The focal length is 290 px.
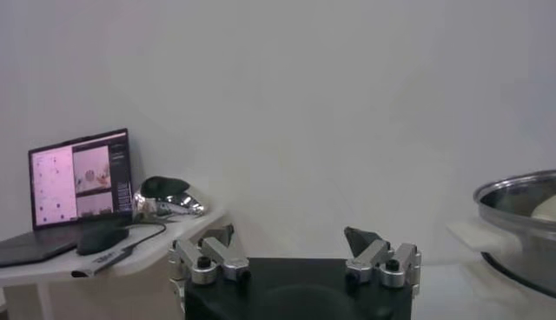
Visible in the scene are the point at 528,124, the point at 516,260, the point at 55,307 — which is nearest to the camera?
the point at 516,260

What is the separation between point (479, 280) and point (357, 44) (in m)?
0.531

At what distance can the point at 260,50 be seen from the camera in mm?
720

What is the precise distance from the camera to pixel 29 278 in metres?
0.472

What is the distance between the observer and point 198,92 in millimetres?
766

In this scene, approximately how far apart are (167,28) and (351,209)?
2.241 feet

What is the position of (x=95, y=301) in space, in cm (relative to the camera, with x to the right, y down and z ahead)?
(-58.5, 44.4, 89.8)

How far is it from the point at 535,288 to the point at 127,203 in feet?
2.760

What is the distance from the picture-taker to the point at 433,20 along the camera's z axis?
2.044 ft

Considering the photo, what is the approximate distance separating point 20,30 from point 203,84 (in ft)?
2.148

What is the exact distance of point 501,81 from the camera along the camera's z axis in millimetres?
602

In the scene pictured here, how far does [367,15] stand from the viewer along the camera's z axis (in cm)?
65.5

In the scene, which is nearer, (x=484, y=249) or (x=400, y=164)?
(x=484, y=249)

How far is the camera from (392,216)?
0.677 m

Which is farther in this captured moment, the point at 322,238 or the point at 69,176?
the point at 69,176

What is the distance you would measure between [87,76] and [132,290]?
25.73 inches

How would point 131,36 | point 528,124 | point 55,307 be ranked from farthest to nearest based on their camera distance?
1. point 55,307
2. point 131,36
3. point 528,124

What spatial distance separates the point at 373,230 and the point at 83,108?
898mm

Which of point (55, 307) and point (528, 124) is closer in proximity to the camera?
point (528, 124)

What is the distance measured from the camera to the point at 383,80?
25.94 inches

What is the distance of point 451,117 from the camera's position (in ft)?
2.073

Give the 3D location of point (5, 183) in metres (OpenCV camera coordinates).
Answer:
(-0.915, 0.076, 0.947)

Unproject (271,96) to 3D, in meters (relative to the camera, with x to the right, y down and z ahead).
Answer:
(-0.020, -0.164, 0.722)
